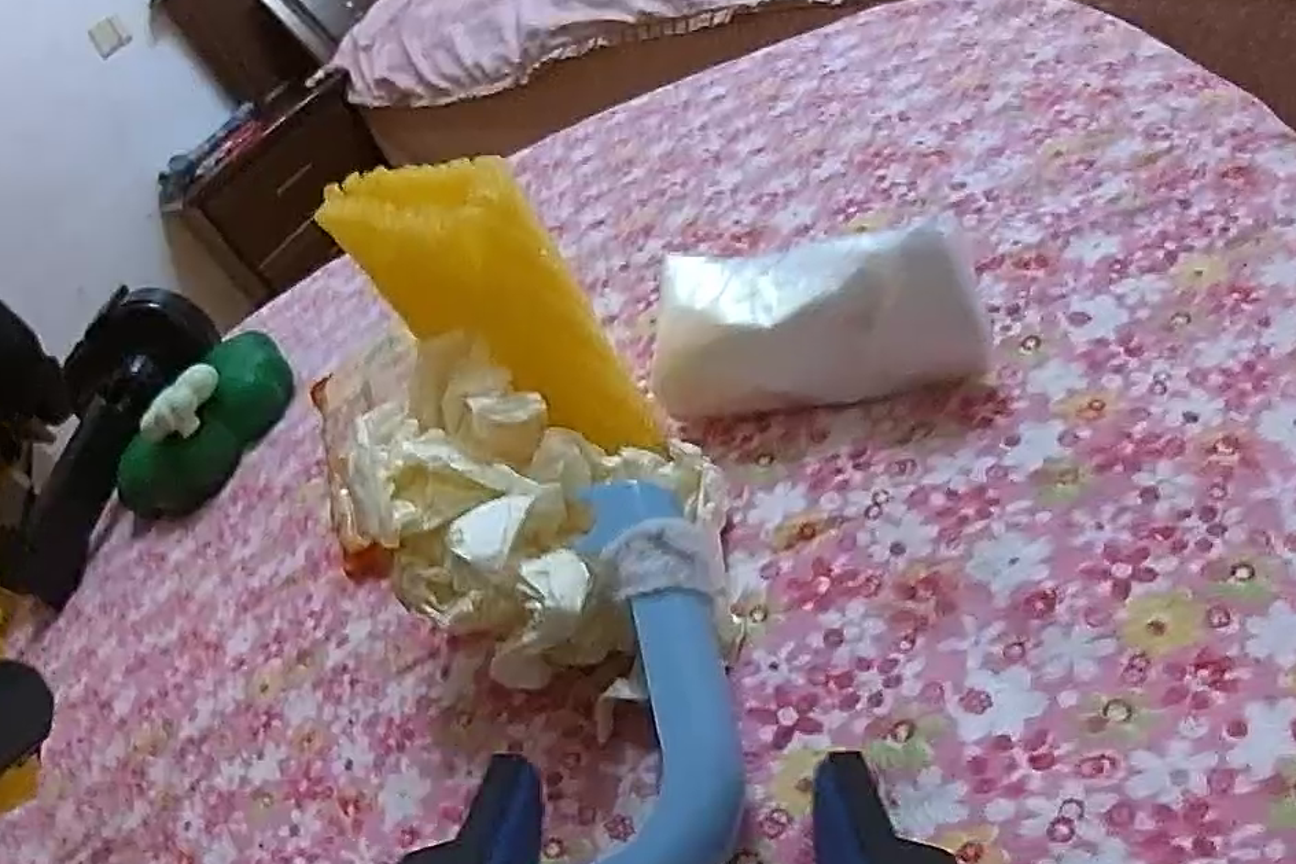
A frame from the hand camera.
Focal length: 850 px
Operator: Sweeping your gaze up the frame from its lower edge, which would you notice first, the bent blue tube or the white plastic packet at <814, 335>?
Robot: the bent blue tube
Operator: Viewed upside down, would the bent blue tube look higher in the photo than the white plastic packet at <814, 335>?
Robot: yes
